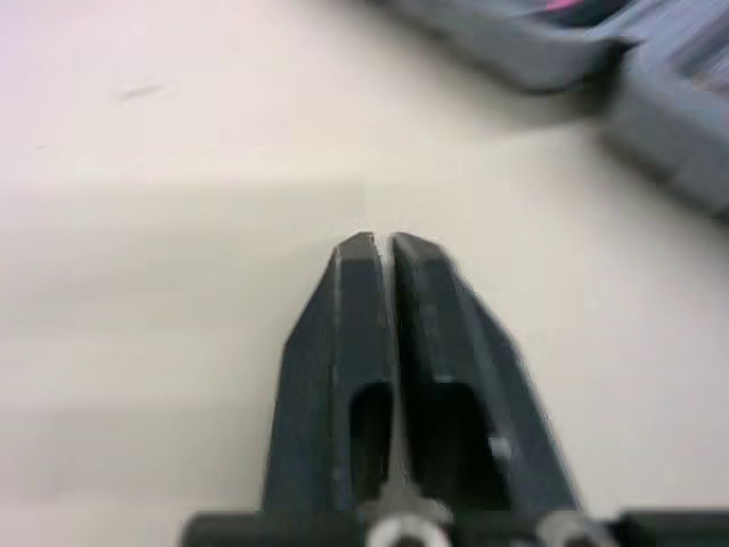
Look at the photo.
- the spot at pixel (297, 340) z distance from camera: 66 millimeters
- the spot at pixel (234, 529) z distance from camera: 48 millimeters
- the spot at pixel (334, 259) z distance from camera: 77 millimeters
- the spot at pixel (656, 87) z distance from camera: 97 millimeters
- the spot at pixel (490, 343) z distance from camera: 65 millimeters
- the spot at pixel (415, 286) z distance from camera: 71 millimeters
